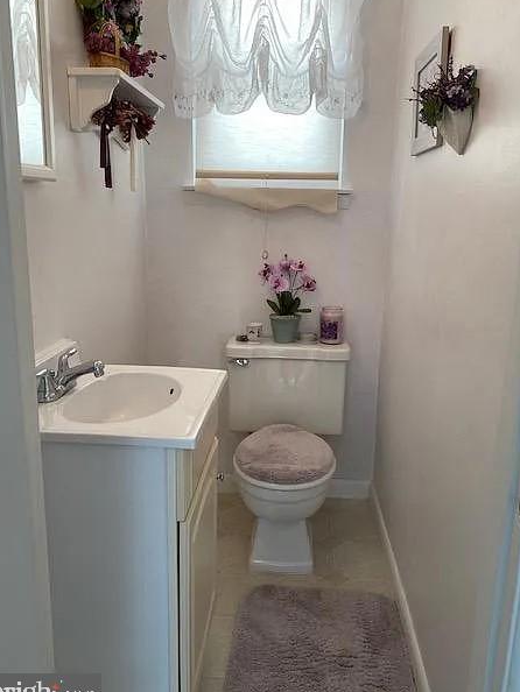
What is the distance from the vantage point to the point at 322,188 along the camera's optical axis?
96.2 inches

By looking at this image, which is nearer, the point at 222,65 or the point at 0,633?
the point at 0,633

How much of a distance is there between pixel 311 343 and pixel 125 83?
1292 mm

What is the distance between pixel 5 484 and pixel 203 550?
908 millimetres

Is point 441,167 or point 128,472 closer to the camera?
point 128,472

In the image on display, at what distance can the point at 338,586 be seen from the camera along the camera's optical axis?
7.10 ft

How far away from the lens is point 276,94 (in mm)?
2277

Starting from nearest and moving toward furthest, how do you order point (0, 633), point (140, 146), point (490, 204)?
point (0, 633)
point (490, 204)
point (140, 146)

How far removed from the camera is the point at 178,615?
1.36 meters

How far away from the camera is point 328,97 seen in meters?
2.29

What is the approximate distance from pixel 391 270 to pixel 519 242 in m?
1.40

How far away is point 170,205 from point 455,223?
55.1 inches

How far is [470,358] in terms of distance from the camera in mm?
1306

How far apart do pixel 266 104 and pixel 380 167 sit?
1.79 ft

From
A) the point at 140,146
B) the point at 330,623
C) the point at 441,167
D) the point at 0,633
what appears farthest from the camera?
the point at 140,146

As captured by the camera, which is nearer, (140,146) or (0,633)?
(0,633)

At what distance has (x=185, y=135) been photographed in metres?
2.44

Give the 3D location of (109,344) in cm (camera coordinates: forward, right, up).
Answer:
(205, -54, 1)

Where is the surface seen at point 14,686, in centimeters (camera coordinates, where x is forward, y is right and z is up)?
(86, -36, -51)

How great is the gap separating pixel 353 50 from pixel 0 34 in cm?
191

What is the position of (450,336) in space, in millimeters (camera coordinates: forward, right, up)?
(1479, 490, 26)

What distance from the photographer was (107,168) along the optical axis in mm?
1810

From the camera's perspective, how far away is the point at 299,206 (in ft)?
8.10
